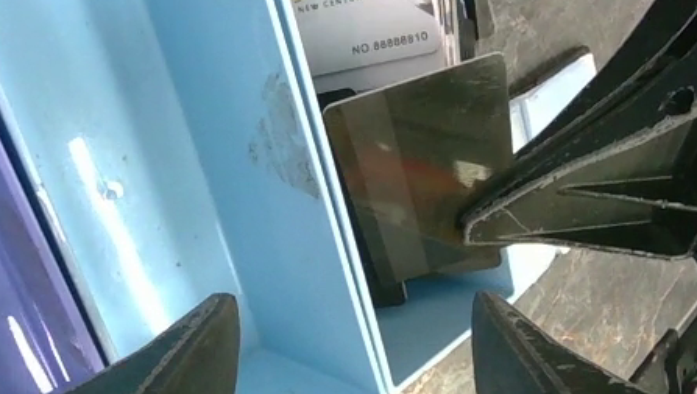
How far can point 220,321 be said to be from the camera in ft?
0.41

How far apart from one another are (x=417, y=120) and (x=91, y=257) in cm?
11.6

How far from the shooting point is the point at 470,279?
0.844 ft

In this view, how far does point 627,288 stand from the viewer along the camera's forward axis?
45.3 cm

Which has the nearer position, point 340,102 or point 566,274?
point 340,102

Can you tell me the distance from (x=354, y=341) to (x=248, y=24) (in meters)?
0.10

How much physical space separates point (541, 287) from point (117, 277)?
0.820 ft

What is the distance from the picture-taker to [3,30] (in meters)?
0.20

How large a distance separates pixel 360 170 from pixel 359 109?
0.068 ft

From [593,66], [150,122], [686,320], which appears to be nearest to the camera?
[150,122]

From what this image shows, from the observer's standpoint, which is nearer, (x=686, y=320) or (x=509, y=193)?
(x=509, y=193)

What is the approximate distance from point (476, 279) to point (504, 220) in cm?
3.9

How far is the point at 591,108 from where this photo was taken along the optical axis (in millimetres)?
214

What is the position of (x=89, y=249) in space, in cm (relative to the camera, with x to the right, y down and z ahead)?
(-8.5, 1.8, 22.3)

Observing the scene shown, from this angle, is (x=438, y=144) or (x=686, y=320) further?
(x=686, y=320)

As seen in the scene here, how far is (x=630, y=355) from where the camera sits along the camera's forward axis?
1.517ft

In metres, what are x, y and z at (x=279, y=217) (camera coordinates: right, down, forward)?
(-0.021, 0.006, 0.209)

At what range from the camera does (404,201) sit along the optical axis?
0.23 m

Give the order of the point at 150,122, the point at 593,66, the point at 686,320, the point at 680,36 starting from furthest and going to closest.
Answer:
the point at 686,320 → the point at 593,66 → the point at 150,122 → the point at 680,36

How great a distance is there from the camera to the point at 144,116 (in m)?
0.23

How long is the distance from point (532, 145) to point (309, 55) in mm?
79

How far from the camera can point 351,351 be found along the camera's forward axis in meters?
0.21

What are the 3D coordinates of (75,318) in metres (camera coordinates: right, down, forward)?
(-0.064, 0.029, 0.158)
